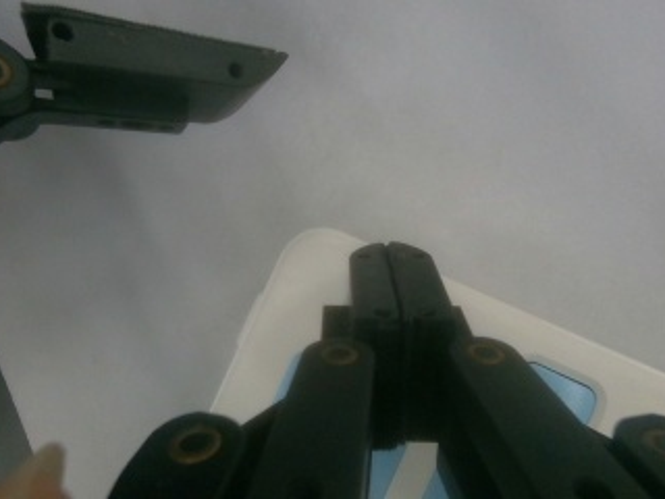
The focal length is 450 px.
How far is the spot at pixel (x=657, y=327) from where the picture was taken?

About 12.6 cm

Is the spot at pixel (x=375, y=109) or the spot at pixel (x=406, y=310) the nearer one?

The spot at pixel (x=406, y=310)

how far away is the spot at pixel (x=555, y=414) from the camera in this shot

About 5.5 cm

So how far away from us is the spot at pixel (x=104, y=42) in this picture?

About 7.7 cm

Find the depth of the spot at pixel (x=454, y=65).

About 14.4 cm

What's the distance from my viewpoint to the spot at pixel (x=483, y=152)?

About 14.0 cm

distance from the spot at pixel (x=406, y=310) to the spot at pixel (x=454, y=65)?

About 10.1 cm

